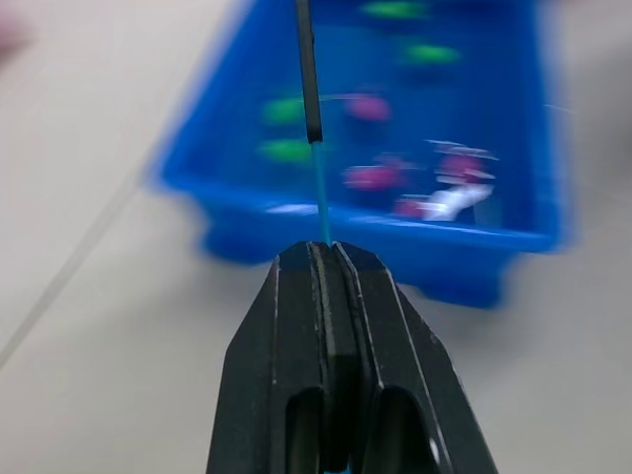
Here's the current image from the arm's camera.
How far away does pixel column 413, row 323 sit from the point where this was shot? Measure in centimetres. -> 6.7 centimetres.
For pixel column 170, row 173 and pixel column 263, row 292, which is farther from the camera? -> Pixel column 170, row 173.
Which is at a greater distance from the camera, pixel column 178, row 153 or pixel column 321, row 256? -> Pixel column 178, row 153.
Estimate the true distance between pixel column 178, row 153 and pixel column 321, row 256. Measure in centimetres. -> 18.7 centimetres.
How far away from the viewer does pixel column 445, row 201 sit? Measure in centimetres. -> 26.2 centimetres.
